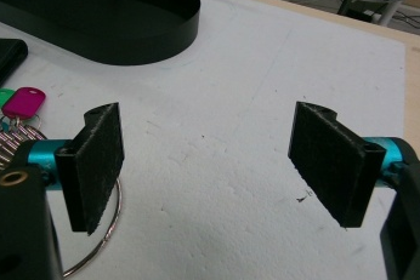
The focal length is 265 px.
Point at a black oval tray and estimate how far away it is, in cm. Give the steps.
Location: (92, 19)
Opposite edges: (14, 27), (198, 27)
Span in pixels = 198 - 14 = 184 px
Real span ~ 20.4 cm
Distance from the camera = focal length * real span / span in pixels = 265 * 20.4 / 184 = 29.4 cm
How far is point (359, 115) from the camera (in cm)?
22.6
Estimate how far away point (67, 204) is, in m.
0.075
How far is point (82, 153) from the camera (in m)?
0.075
